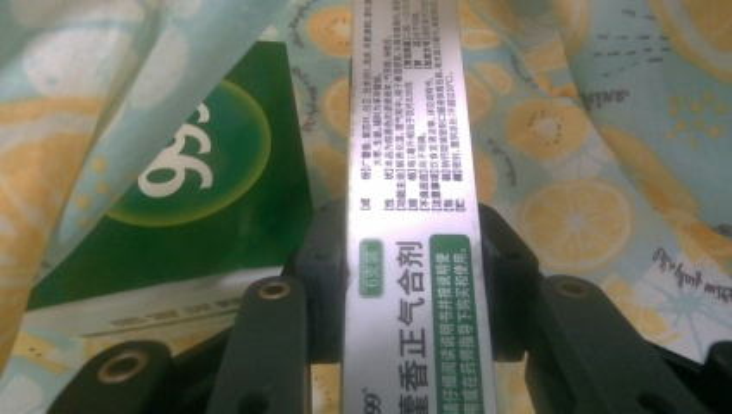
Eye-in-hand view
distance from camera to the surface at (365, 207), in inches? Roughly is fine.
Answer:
around 3 inches
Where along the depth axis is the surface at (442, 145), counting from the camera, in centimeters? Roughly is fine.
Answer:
around 8 centimeters
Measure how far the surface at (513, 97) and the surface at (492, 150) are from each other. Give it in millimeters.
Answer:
around 47 millimeters
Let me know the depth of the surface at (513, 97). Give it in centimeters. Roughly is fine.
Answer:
around 24 centimeters
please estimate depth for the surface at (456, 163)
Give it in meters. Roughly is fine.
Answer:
around 0.08 meters
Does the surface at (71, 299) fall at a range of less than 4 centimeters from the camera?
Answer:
no
